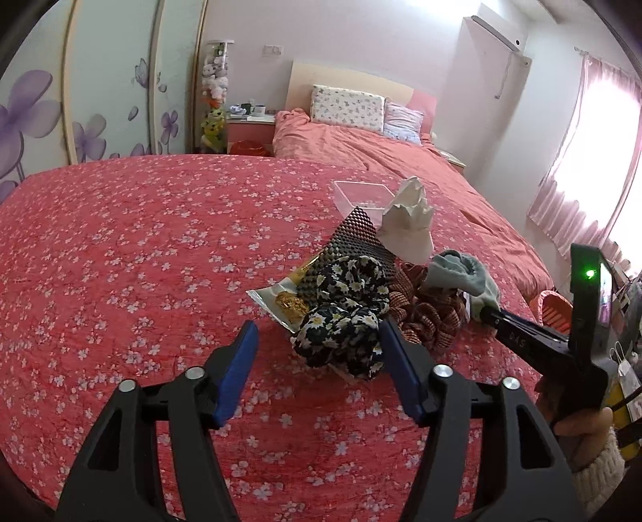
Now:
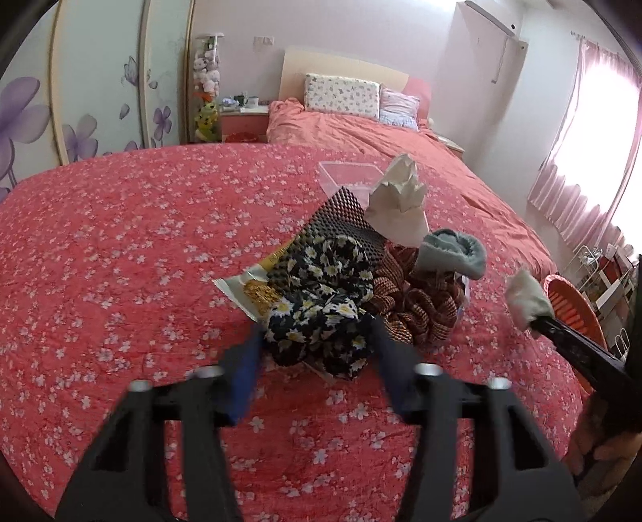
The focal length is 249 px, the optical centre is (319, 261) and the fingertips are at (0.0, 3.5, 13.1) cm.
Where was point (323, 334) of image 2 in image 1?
[351, 341]
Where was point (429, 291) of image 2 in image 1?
[436, 305]
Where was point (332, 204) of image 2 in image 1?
[349, 223]
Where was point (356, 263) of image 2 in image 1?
[376, 280]
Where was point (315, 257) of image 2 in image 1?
[341, 273]
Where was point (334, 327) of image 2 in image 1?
[359, 335]
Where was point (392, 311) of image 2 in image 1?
[404, 321]
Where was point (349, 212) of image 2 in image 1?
[363, 231]
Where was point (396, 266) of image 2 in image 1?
[408, 282]
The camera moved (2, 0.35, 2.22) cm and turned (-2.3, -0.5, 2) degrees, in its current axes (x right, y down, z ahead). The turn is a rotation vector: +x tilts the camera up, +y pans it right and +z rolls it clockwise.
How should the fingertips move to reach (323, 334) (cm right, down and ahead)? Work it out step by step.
In image 1: (351, 341)
Lens distortion: too large to triangulate
Depth ≈ 12.0 cm
Right of the camera = (x - centre x) × depth / focal length = (323 - 319) × 12.0 / 249 = 0.2 cm
Down from the camera = (y - centre y) × depth / focal length = (334 - 261) × 12.0 / 249 = 3.5 cm
Offset = (right, down, depth) - fingertips = (0.2, 3.5, 12.0) - (0.0, 3.5, 13.1) = (0.2, 0.0, -1.1) cm
Would closing now pinch that exact spot? yes
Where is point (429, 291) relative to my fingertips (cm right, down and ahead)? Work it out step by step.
In image 1: (436, 305)
Lens distortion: too large to triangulate
Depth ≈ 16.8 cm
Right of the camera ≈ 8.1 cm
Down from the camera ≈ 2.2 cm
Offset = (right, down, depth) - fingertips = (8.1, 2.2, 16.8) - (0.0, 3.5, 13.1) = (8.1, -1.3, 3.7) cm
Would closing now pinch that exact spot? no
